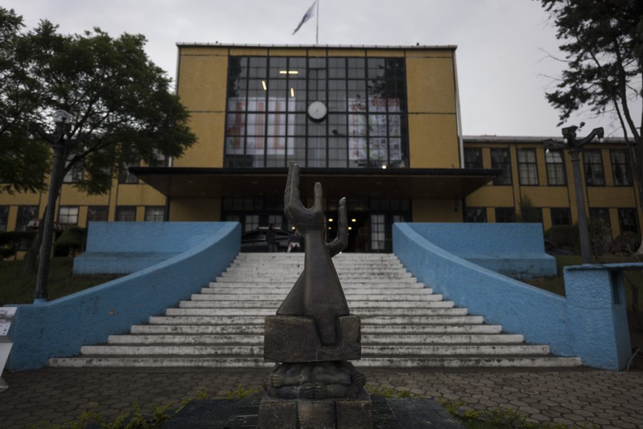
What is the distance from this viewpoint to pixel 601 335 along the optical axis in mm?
5832

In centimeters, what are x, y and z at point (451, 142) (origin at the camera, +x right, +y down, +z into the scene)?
(749, -411, 2084)

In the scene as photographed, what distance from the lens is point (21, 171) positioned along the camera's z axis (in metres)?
11.3

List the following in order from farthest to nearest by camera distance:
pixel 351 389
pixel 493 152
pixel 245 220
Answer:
1. pixel 493 152
2. pixel 245 220
3. pixel 351 389

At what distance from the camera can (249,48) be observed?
2188 cm

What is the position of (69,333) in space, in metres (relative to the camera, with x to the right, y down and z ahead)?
(-4.30, 2.03, 6.19)

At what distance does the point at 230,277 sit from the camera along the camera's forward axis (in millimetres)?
10070

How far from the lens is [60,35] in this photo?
11.6m

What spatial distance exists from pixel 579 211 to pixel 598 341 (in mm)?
2775

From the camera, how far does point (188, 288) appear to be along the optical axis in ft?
28.3

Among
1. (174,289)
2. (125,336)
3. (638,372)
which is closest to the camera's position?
(638,372)

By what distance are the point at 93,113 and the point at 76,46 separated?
2.06 m

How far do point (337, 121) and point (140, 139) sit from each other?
11.4m

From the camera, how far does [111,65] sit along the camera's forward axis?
38.5ft

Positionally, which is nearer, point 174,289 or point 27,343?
point 27,343

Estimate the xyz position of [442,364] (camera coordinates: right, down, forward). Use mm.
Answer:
(1973, 2449, 5918)

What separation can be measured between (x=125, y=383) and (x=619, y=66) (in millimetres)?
20674

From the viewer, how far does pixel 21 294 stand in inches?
355

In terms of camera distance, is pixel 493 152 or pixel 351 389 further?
pixel 493 152

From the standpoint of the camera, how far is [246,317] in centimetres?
741

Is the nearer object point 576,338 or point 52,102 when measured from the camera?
point 576,338

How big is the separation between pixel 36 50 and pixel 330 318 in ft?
44.0

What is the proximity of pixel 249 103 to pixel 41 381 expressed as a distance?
18.3 m
